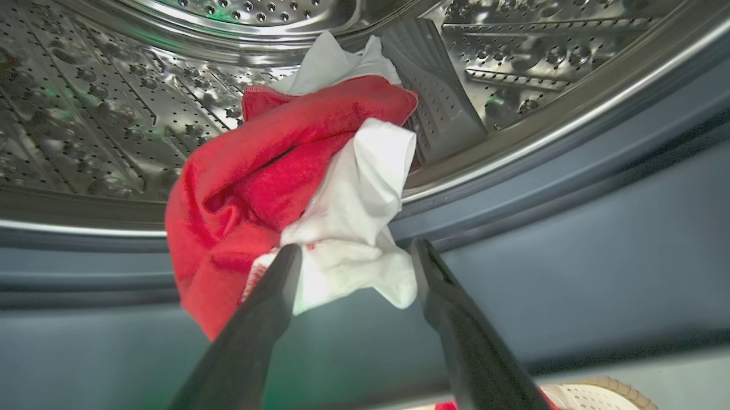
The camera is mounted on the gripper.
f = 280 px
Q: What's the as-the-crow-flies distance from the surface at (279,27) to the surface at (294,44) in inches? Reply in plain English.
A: Straight-line distance, the surface at (279,27) to the surface at (294,44): 0.9 inches.
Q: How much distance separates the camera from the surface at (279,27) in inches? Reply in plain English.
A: The camera sees the surface at (279,27) at a depth of 11.5 inches.
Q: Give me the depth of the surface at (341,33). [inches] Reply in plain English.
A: The z-distance from the camera to the surface at (341,33) is 11.6 inches.
